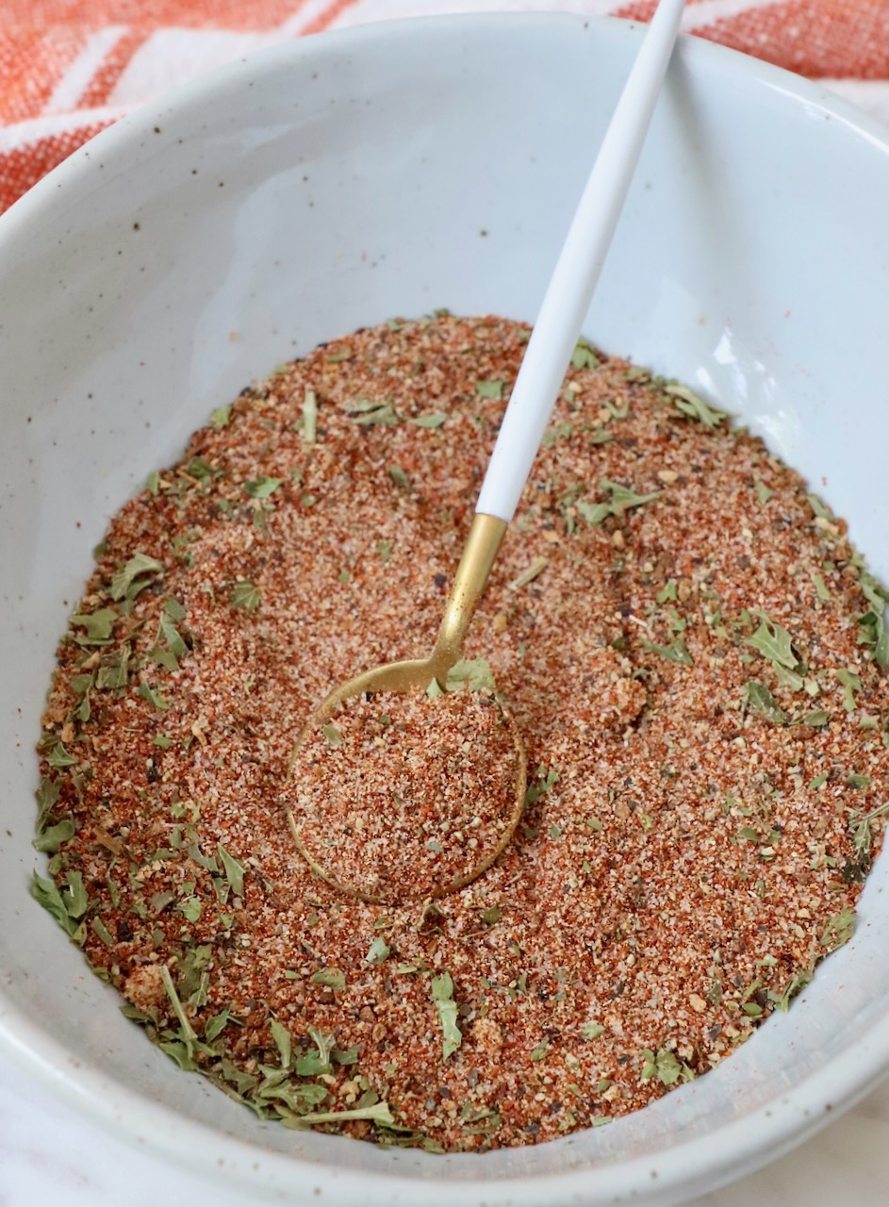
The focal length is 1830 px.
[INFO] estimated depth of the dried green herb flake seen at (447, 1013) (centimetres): 19.7
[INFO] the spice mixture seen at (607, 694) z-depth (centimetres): 21.4
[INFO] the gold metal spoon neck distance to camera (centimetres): 21.4
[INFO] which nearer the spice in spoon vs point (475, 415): spice in spoon
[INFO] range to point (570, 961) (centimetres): 20.0
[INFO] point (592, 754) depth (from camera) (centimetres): 21.1
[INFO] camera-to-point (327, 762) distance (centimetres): 20.9
